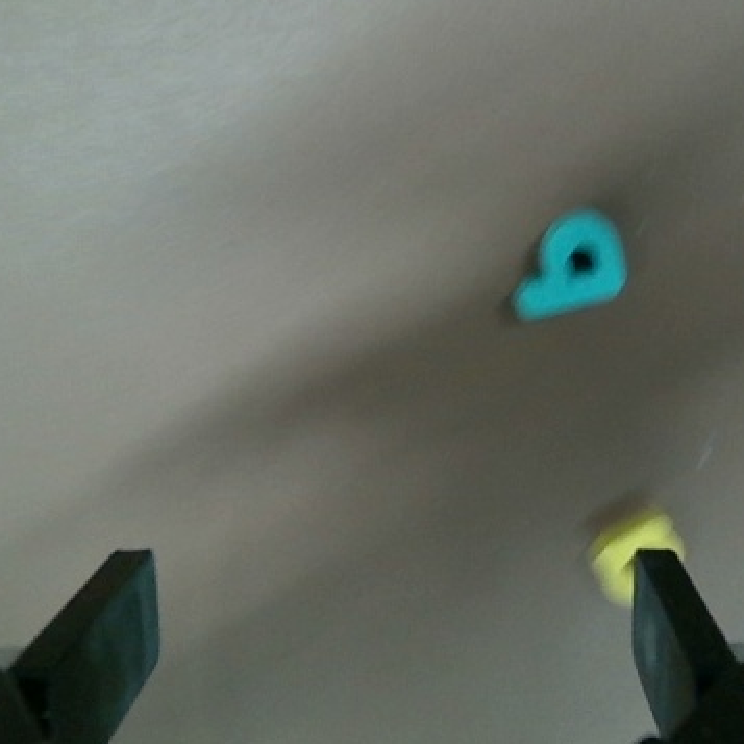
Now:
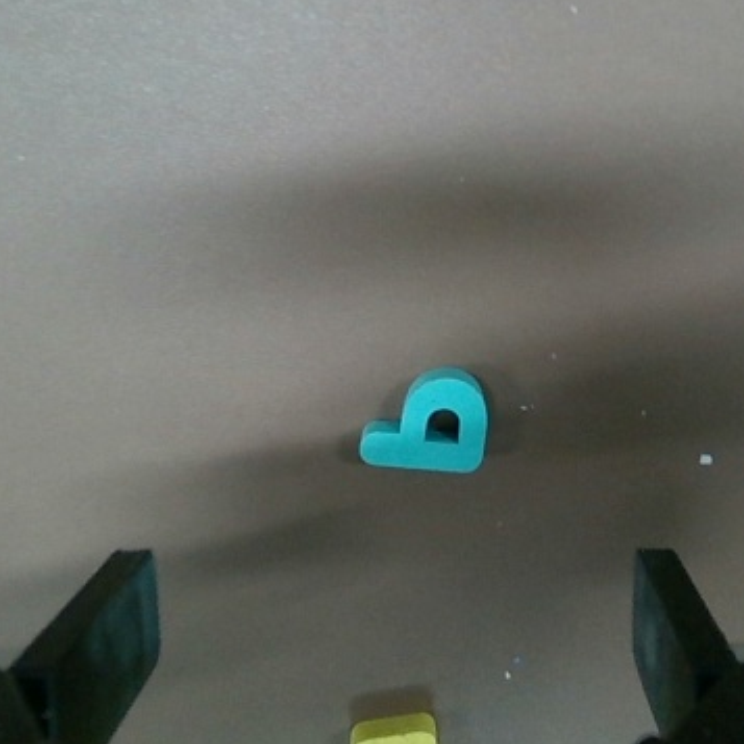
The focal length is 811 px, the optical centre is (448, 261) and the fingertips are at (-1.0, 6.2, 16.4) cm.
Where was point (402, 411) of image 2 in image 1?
[542, 262]
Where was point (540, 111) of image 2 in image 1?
out of view
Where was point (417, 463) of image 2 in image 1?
[568, 302]
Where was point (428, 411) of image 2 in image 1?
[566, 253]
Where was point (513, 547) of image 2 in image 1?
[675, 346]
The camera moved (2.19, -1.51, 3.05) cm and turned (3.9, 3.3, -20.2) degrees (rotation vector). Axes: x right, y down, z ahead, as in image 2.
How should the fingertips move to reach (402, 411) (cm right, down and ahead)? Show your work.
In image 1: (542, 262)
Lens distortion: small
With the camera's turn undone = (542, 262) rotated by (-3.9, -3.3, 20.2) degrees = (480, 340)
Shift in x = 480 - 402 = 78 px
Pixels from centre = 480 - 448 = 32 px
Depth = (focal length × move right - pixels from centre × move ahead) / shift = (811 × 2.19 - 32 × 3.05) / 78 = (1776.09 - 97.6) / 78 = 1678.49 / 78 = 21.5 cm
Right of the camera = (x - centre x) × depth / focal length = (402 - 448) × 21.5 / 811 = -1.2 cm
Down from the camera = (y - centre y) × depth / focal length = (411 - 261) × 21.5 / 811 = 4.0 cm
From the fingertips = (right, down, depth) - fingertips = (-1.2, 4.0, 21.5) - (-1.0, 6.2, 16.4) = (-0.2, -2.2, 5.1) cm
Between the fingers? no
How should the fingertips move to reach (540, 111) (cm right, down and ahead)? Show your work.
In image 1: out of view, so can't triangulate
Depth ≈ 20.0 cm
Right of the camera = (x - centre x) × depth / focal length = (540 - 448) × 20.0 / 811 = 2.3 cm
Down from the camera = (y - centre y) × depth / focal length = (111 - 261) × 20.0 / 811 = -3.7 cm
From the fingertips = (right, down, depth) - fingertips = (2.3, -3.7, 20.0) - (-1.0, 6.2, 16.4) = (3.3, -9.9, 3.6) cm
Between the fingers? no
